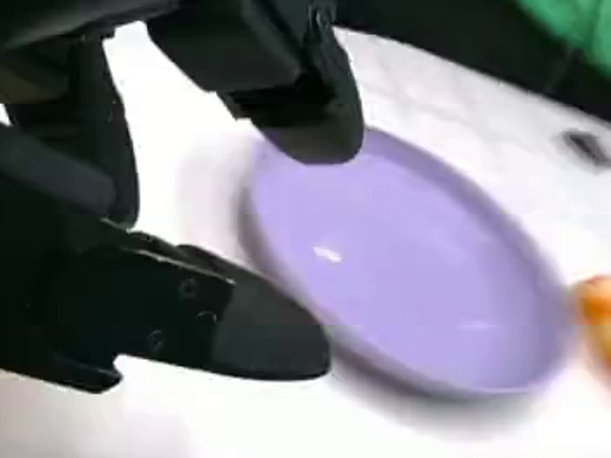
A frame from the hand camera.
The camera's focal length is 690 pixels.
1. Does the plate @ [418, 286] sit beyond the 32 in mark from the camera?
Nope.
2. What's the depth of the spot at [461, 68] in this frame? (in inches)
27.5 in.
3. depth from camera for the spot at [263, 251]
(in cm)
35.2 cm.
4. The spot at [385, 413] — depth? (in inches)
12.8 in.
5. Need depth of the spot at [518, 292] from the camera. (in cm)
42.6 cm.
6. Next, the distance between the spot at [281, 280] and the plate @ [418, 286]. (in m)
0.097 m.
